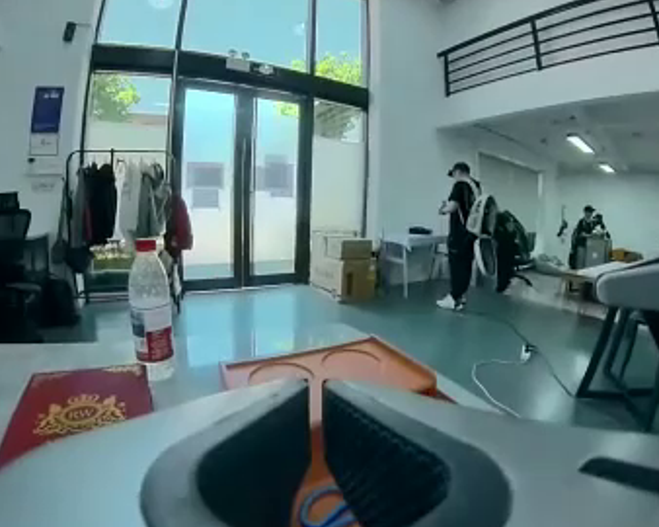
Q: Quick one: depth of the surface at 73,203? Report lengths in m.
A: 2.04
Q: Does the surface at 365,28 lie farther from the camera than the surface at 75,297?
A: Yes
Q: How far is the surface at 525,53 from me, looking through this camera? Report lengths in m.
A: 2.88
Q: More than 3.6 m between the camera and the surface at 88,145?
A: No
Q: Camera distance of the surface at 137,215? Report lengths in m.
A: 2.21
